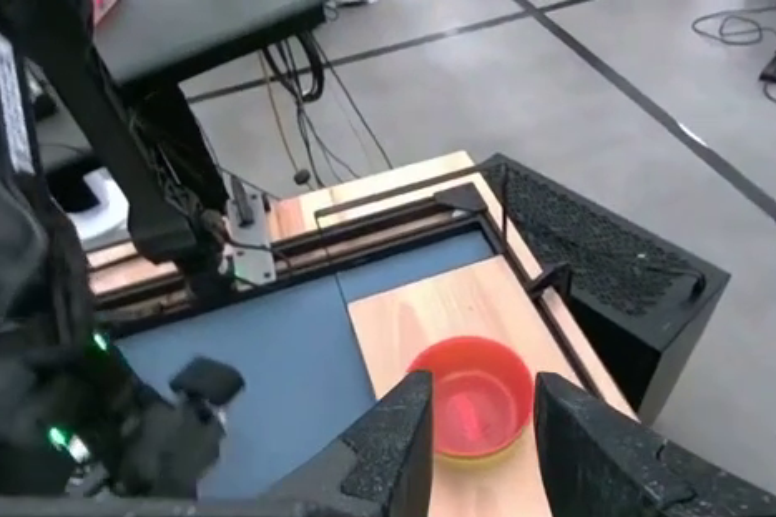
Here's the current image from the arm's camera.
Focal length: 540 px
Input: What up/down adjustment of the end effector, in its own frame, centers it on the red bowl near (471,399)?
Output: 20.8 centimeters down
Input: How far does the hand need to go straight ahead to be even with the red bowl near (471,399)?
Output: about 34.7 centimeters
